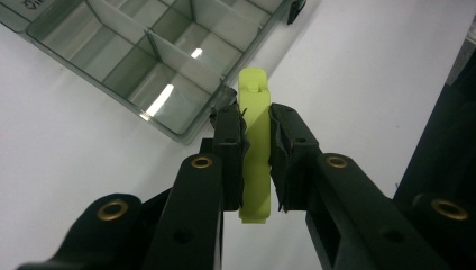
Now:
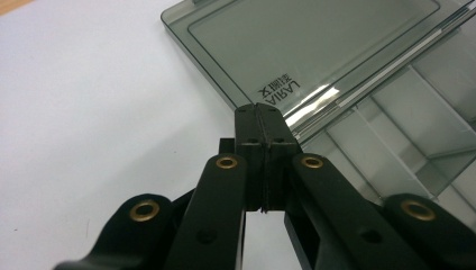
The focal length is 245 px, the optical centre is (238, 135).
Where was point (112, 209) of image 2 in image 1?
out of view
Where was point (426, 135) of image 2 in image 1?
[177, 0]
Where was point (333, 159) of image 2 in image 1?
[115, 43]
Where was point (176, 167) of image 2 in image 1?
out of view
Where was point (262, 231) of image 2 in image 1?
[64, 112]
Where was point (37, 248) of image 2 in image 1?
out of view
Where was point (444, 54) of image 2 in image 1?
out of view
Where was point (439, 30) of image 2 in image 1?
out of view
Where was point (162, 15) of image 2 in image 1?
out of view
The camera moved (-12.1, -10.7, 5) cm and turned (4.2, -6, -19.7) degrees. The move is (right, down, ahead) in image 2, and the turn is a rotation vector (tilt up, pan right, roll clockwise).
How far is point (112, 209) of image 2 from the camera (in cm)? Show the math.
Match in image 1: out of view, so can't triangulate
Depth by eye: about 15.4 cm
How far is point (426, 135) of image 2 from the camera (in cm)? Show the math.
Match in image 1: (177, 0)
Lens distortion: small
Corrected for the turn = (177, 0) rotated by (-4.2, 6, 19.7) degrees = (248, 16)
Parallax in x = 248 - 426 = -178 px
Pixels from centre = 248 - 238 = 10 px
Depth = (focal length * move right - pixels from centre * move ahead) / parallax = (245 * (-12.1) - 10 * 5) / (-178) = (-2964.5 - 50) / (-178) = -3014.5 / (-178) = 16.9 cm
